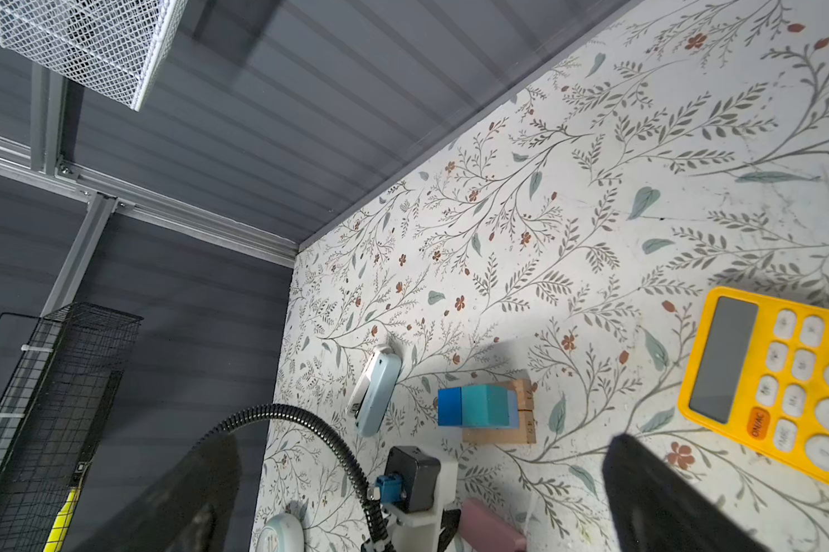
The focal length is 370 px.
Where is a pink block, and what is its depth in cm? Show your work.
Location: (495, 538)
Endpoints: (476, 549), (501, 518)
Size in pixels = √((501 − 476)² + (549 − 518)²) = 40 px
Physical size ≈ 3.5 cm
Distance from the camera = focal length × physical size ÷ size in pixels = 370 × 3.5 ÷ 40 = 32.4 cm
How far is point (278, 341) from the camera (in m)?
0.86
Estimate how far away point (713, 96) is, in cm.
30.7
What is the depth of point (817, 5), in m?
0.27
